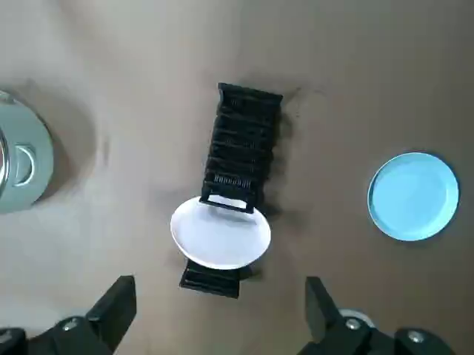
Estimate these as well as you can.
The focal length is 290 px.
How wide is the black dish rack from the gripper's point of view (centimeters)?
13.0 centimeters

Guess the length of the black dish rack. [centimeters]
21.6 centimeters

